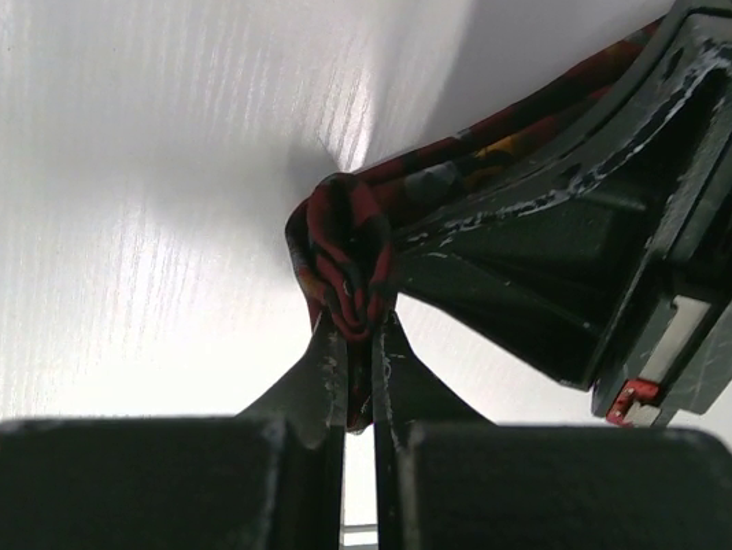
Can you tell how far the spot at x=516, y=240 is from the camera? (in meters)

around 0.151 m

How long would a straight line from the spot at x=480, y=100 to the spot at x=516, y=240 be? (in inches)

around 2.4 in

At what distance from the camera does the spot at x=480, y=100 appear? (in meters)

around 0.185 m

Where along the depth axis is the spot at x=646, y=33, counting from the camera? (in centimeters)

around 18.1 cm

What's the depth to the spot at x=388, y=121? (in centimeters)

around 17.8 cm

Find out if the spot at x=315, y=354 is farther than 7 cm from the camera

yes

